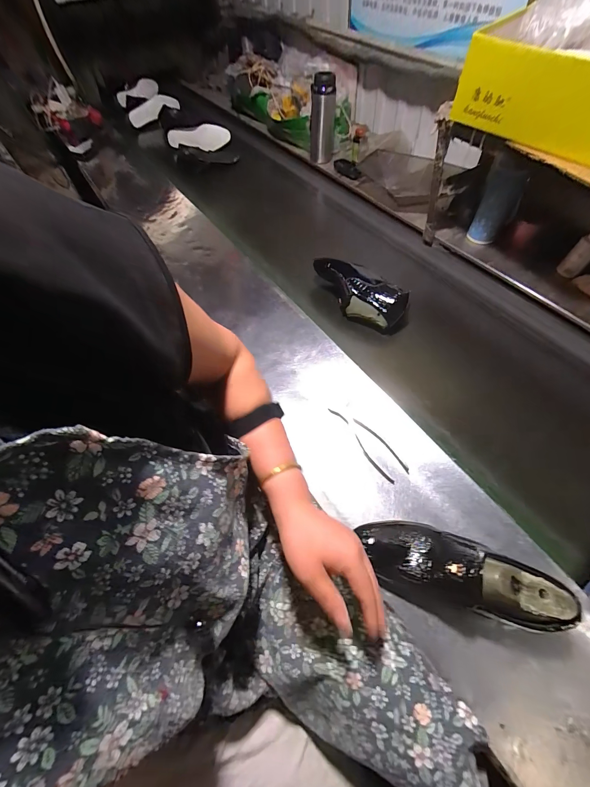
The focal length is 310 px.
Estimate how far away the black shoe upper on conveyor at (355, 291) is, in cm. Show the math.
Edge pixels: (313, 266), (407, 314)
Real size ≈ 25.2 cm
Size in the image = √((407 - 313)² + (314 - 266)²) = 106 px
Distance = focal length · real size / size in the image = 310 · 25.2 / 106 = 73.7 cm
